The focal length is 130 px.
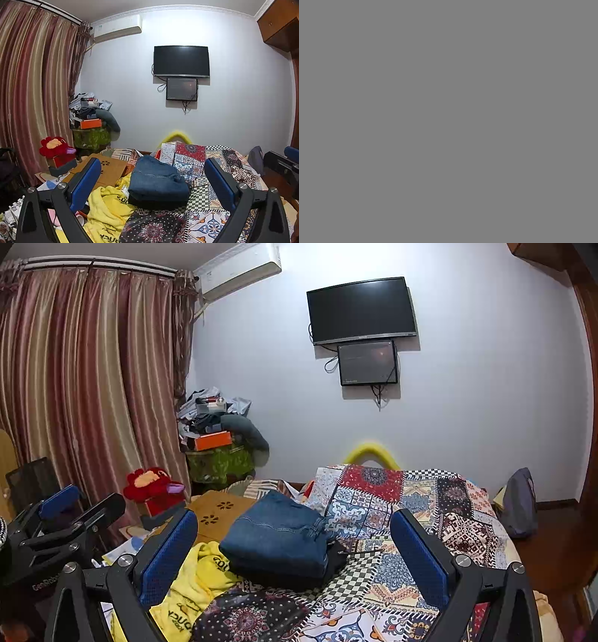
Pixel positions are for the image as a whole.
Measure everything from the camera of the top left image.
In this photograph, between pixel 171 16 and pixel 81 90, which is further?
pixel 81 90

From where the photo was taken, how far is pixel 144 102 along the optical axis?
68.32 inches

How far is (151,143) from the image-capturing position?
1793mm

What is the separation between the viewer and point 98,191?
523mm

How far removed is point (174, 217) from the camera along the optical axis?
15.55 inches

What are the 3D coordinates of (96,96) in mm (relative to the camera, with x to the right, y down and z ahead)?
(-866, -413, 1926)

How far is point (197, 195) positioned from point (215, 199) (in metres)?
0.090

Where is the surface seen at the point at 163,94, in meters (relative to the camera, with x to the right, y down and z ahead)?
(0.182, -0.362, 1.651)

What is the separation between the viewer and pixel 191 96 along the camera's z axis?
1.486 m

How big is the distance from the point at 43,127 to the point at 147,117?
143.7 cm

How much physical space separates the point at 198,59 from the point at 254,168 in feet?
5.311

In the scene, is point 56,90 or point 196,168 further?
point 56,90

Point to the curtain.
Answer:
[27, 83]

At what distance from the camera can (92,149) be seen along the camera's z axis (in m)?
1.541

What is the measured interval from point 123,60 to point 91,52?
733mm

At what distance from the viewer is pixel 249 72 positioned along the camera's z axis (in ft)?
4.169

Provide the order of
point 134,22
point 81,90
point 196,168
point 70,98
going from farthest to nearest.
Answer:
point 81,90
point 70,98
point 134,22
point 196,168

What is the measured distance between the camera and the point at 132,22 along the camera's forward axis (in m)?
1.449
